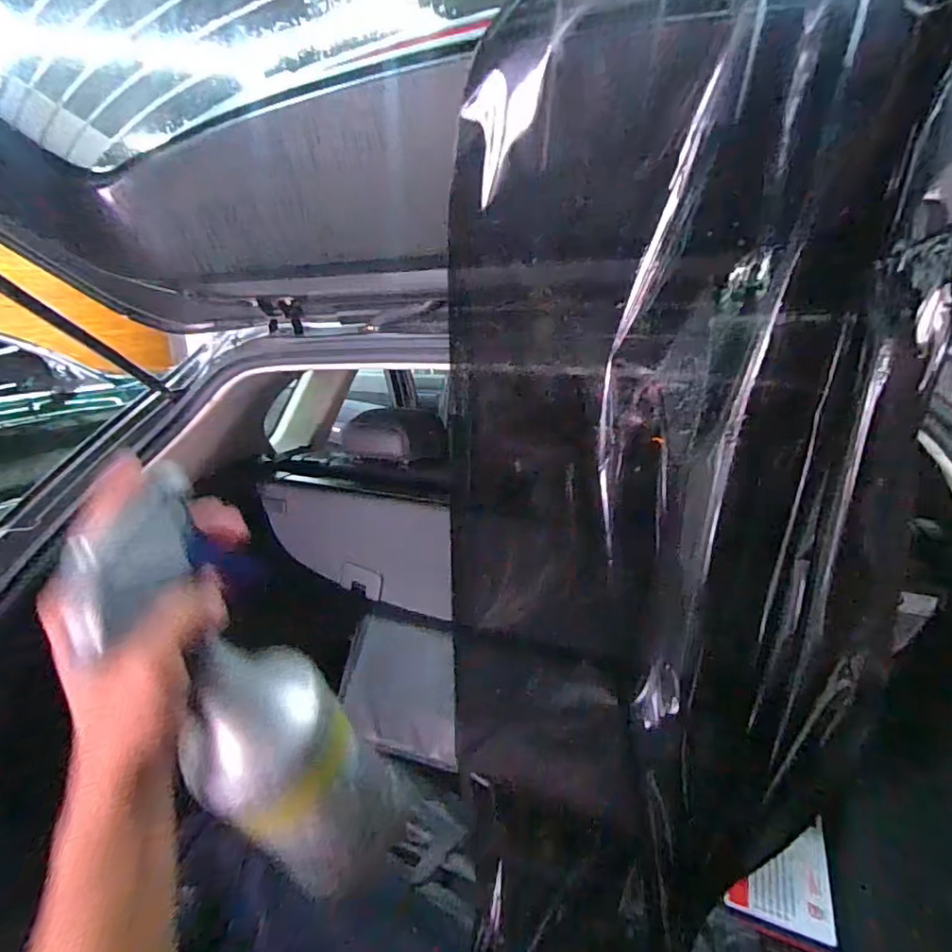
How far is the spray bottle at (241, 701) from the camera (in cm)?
32.5
